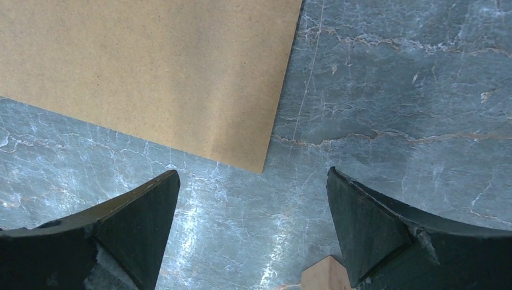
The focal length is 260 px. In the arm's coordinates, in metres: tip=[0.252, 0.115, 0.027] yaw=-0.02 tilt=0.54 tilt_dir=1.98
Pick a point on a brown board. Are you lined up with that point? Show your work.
Brown board: at (162, 69)
Spot straight below the gripper: (260, 159)
Gap right in the picture ≈ -0.061 m
Gap up in the picture ≈ 0.054 m
Picture right, in the arm's axes = (cos(yaw), sin(yaw)) = (cos(-0.02), sin(-0.02)) = (1.000, -0.020)
Picture up, in the arm's axes = (-sin(yaw), cos(yaw)) = (0.020, 1.000)
Move = gap right · picture right + gap up · picture up = -0.061 · (1.000, -0.020) + 0.054 · (0.020, 1.000) = (-0.060, 0.055) m
Goal = tip + move = (0.252, 0.115) + (-0.060, 0.055) = (0.192, 0.170) m
Distance to move = √((-0.060)² + 0.055²) = 0.081 m
Lined up (within 0.02 m)? 0.081 ≥ 0.02, so no
